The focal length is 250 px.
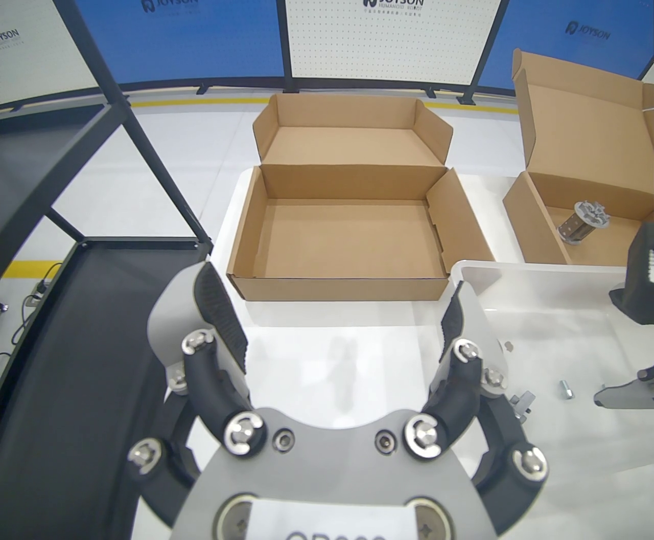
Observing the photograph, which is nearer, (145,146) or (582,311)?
(582,311)

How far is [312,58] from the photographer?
1.524 m

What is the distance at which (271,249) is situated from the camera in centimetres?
37.8

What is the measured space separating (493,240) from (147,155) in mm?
600

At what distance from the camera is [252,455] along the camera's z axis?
58 mm

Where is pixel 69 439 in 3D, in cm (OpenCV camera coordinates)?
(-41.7, 27.4, 35.8)

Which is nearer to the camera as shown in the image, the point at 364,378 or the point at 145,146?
the point at 364,378

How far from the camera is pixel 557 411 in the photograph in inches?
10.47

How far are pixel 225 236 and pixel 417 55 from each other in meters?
1.921

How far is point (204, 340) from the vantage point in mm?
83

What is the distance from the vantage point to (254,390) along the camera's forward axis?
27.0 cm

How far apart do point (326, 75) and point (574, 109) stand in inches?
64.56

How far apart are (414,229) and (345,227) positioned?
0.116 meters

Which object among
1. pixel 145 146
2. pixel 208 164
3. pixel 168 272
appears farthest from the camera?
pixel 208 164

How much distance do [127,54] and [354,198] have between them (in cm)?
213.8

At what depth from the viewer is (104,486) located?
0.324 meters

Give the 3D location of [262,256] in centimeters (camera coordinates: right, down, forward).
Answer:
(-9.2, -2.2, 36.8)

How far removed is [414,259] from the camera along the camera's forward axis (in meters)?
0.377

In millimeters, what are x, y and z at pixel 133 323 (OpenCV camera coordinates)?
(-383, 104, 476)

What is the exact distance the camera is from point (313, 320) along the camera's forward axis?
31.5 centimetres

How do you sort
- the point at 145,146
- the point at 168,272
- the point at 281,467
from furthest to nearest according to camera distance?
1. the point at 168,272
2. the point at 145,146
3. the point at 281,467

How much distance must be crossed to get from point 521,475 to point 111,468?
52.9 cm

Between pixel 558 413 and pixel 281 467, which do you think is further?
pixel 558 413
